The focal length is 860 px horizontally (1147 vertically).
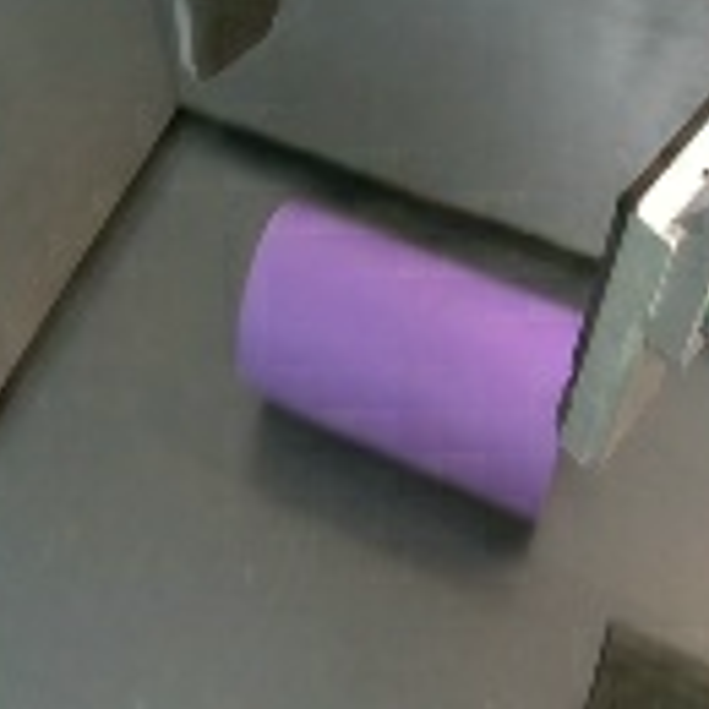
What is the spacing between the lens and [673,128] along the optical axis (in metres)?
0.30

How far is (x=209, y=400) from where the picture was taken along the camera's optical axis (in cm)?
29.7

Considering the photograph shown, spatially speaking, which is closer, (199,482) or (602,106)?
(199,482)

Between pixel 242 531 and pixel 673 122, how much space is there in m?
0.18

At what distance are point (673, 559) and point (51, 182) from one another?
0.774 feet

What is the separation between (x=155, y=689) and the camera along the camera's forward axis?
24.8cm

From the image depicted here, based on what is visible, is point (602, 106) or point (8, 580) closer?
point (8, 580)

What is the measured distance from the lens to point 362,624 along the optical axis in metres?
0.26

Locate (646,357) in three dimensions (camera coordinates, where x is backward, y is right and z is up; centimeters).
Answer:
(-12.5, 4.2, 0.0)

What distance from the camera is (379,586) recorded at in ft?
0.87

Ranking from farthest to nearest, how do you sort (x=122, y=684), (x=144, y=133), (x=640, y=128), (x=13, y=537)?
1. (x=144, y=133)
2. (x=640, y=128)
3. (x=13, y=537)
4. (x=122, y=684)

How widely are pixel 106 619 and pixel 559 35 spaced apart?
0.22 m

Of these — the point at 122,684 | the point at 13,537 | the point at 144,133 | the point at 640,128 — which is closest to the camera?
the point at 122,684

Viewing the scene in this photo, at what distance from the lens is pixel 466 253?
1.080 feet

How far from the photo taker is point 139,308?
317 millimetres

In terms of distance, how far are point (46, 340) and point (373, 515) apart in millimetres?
130

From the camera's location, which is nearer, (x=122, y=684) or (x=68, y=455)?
(x=122, y=684)

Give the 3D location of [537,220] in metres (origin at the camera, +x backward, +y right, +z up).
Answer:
(-0.319, 0.068, 0.037)

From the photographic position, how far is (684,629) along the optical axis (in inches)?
10.11

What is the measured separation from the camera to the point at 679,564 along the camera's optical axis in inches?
10.53

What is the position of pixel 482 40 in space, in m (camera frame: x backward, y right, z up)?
(-0.321, 0.048, 0.088)

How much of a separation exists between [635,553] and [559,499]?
27mm

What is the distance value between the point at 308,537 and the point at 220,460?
3.7 centimetres
